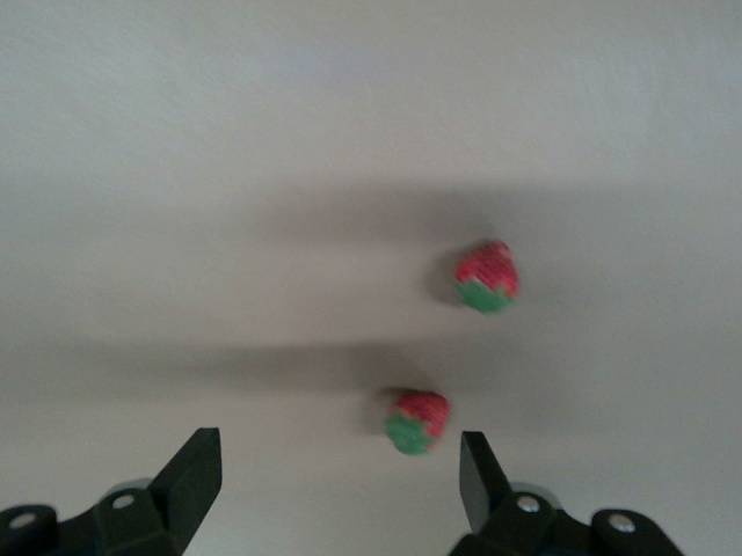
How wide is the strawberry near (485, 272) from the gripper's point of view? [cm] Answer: 3.0 cm
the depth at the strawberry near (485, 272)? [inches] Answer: 8.5 in
